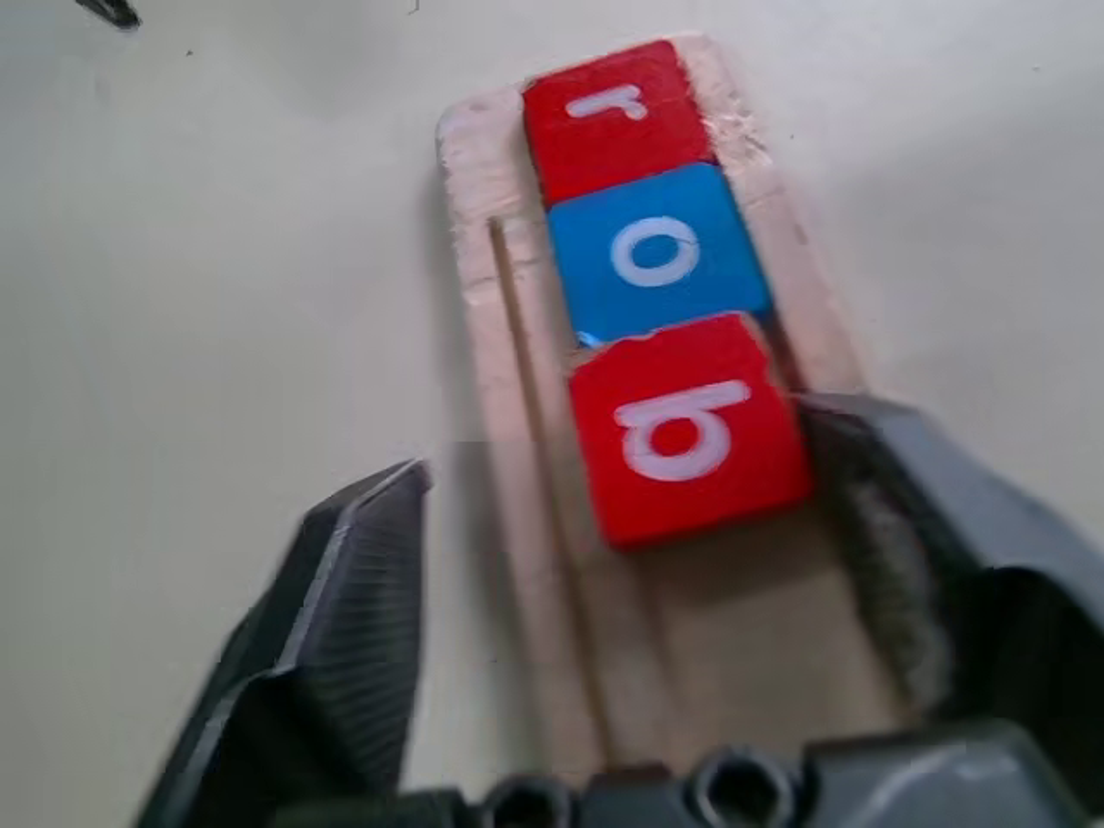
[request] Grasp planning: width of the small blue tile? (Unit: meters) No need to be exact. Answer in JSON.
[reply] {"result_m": 0.03}
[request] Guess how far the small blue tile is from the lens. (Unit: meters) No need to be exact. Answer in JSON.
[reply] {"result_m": 0.11}
